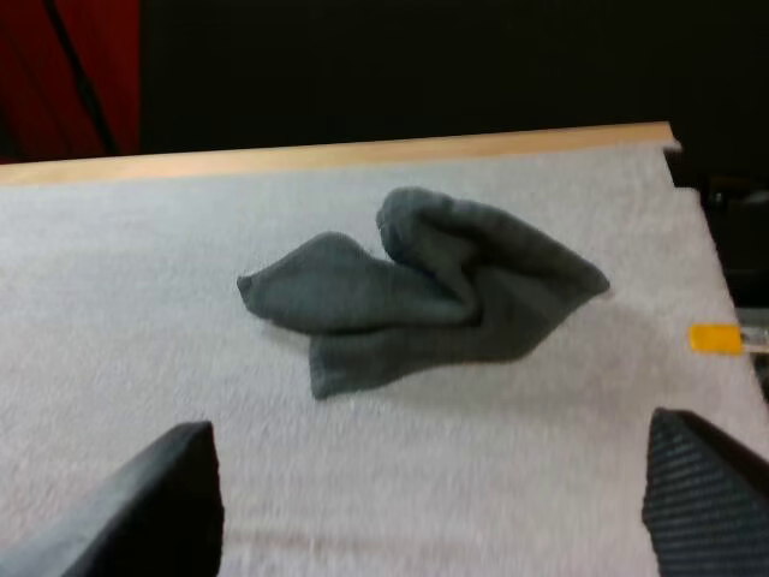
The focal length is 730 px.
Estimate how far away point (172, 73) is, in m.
1.364
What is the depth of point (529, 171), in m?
0.735
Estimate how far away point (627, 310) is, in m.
0.561
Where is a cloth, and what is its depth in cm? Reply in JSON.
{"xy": [478, 285], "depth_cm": 54.3}
